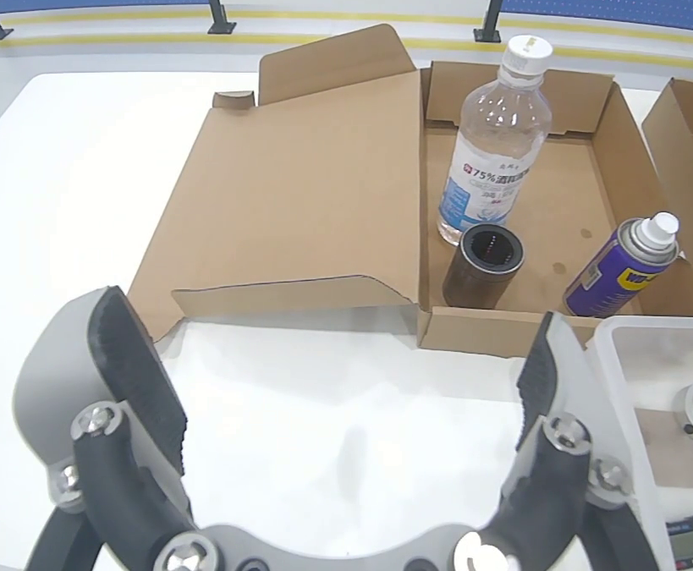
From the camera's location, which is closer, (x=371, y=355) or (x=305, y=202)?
(x=371, y=355)

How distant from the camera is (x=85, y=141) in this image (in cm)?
50.2

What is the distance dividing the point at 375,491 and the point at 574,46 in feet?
8.226

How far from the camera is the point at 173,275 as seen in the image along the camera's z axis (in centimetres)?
37.9

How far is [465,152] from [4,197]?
51.5cm

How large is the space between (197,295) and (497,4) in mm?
2443

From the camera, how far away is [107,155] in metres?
0.487

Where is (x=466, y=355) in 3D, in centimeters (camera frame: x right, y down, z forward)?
(10.3, 6.0, 34.8)

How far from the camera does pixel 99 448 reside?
3.02 inches

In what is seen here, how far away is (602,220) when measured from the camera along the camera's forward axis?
423 millimetres

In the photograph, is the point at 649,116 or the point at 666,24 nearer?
the point at 649,116

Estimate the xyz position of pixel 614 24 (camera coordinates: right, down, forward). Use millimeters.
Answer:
(1425, -1387, 2102)

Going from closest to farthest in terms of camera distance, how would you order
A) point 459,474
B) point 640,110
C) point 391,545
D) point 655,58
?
point 391,545 → point 459,474 → point 640,110 → point 655,58

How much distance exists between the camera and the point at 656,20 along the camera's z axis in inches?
80.32

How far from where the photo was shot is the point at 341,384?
1.098ft

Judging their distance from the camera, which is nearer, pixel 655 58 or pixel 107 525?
pixel 107 525

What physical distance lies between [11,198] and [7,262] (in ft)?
0.328

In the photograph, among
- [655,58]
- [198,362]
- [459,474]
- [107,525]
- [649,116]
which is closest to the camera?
[107,525]

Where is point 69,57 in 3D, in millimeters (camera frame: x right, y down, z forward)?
(-1570, -1300, 2188)

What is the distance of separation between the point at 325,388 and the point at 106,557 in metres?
0.197

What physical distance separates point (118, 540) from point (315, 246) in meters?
0.296

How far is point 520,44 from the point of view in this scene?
26.4 centimetres

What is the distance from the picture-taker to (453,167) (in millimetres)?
345
